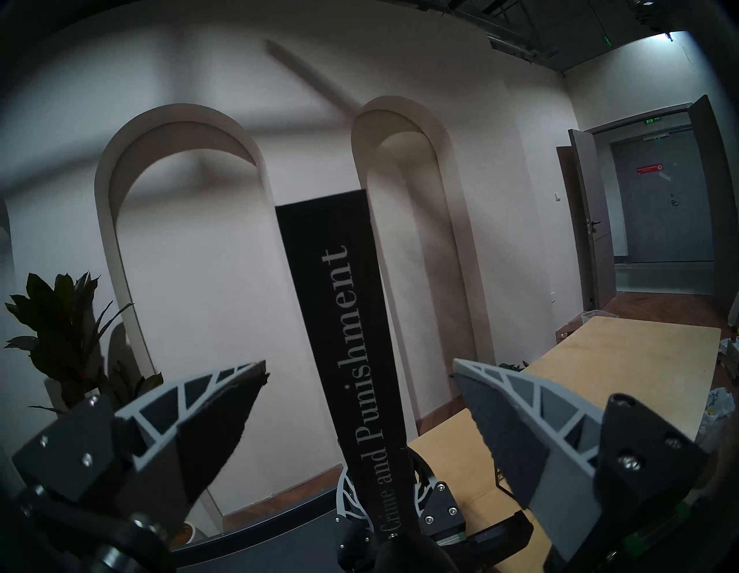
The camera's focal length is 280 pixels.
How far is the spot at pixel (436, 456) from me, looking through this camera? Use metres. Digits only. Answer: 0.671
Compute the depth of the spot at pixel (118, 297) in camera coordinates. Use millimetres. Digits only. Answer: 1095
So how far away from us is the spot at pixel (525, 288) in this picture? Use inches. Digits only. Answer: 87.1
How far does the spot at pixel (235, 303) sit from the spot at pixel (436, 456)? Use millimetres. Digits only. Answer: 1231
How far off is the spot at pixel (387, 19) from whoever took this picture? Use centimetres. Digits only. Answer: 166.3
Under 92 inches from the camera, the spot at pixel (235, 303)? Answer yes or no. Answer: Yes
